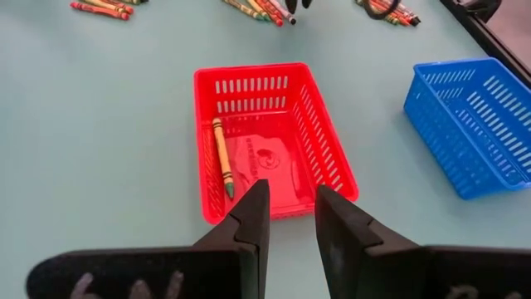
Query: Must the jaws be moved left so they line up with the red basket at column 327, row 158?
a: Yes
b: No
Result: b
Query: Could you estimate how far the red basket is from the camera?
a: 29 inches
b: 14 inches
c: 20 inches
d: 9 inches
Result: d
